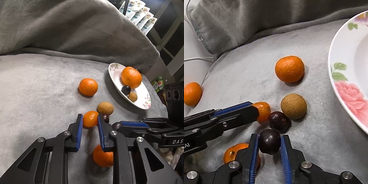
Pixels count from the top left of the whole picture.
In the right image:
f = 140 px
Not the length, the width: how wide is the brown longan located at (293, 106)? Width-wise, the brown longan located at (293, 106) comes in at 2.6 cm.
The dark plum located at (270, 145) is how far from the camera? The dark plum located at (270, 145) sits 12.1 cm from the camera.
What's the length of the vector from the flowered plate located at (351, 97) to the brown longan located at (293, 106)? Going straight from the flowered plate located at (351, 97) to the brown longan located at (293, 106) covers 5.8 cm.
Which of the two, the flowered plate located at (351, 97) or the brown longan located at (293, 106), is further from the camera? Between the flowered plate located at (351, 97) and the brown longan located at (293, 106), the object deeper in the scene is the brown longan.
